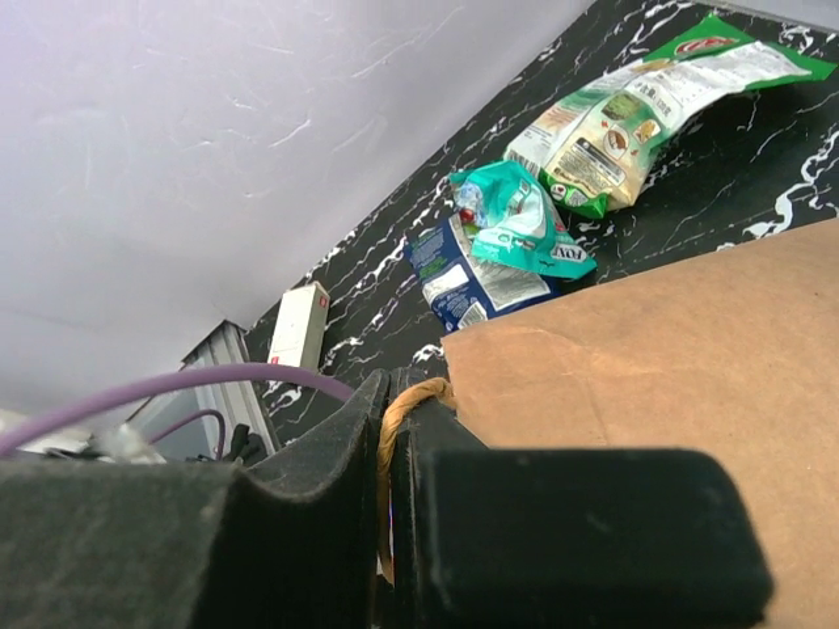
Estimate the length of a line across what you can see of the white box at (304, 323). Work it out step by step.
Physical size ~ 6.1 cm
Endpoints: (277, 319), (324, 327)
Size in pixels = sqrt((324 - 277)**2 + (327 - 319)**2) = 48 px
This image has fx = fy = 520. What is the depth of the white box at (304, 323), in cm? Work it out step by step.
Distance from the camera = focal length * physical size / size in pixels = 520 * 6.1 / 48 = 66.1 cm
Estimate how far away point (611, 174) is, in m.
0.500
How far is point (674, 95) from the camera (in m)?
0.452
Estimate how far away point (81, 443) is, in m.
0.744
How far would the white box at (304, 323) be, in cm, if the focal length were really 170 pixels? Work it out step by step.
Distance from the camera = focal length * physical size / size in pixels = 170 * 6.1 / 48 = 21.6 cm
